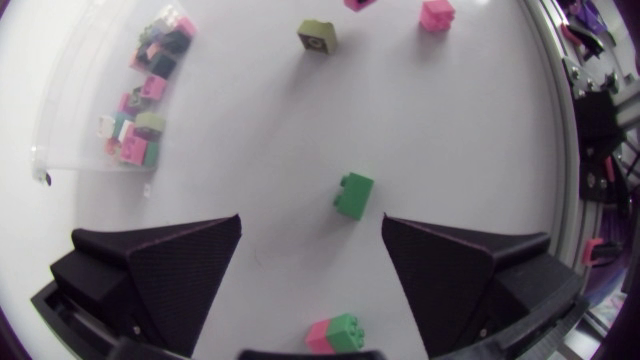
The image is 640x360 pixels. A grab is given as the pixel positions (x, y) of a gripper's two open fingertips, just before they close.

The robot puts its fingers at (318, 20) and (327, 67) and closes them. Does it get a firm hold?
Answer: Yes

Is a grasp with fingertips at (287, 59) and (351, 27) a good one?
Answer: Yes

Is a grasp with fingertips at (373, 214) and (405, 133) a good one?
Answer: No

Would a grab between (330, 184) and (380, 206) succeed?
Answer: Yes

